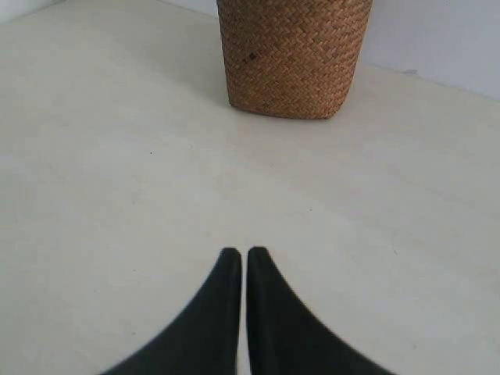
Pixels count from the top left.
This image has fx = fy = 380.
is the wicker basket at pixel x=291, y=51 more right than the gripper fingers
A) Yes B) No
A)
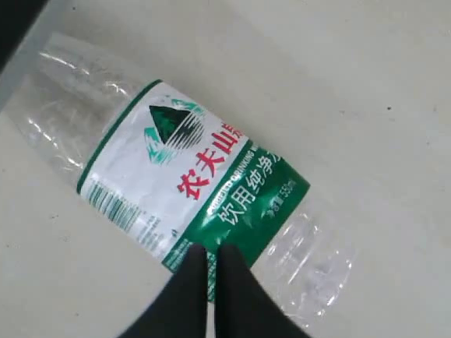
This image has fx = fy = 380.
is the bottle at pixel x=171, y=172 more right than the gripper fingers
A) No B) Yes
A)
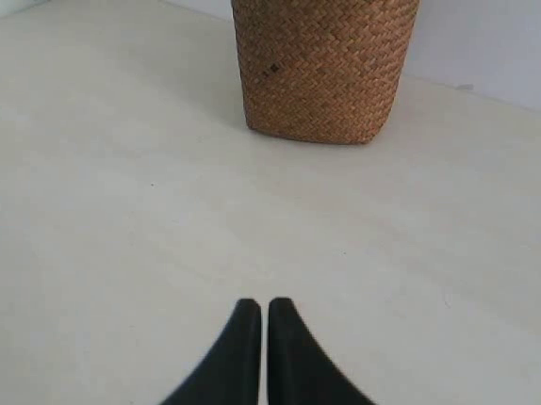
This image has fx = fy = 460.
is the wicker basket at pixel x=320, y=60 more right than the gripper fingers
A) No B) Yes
B)
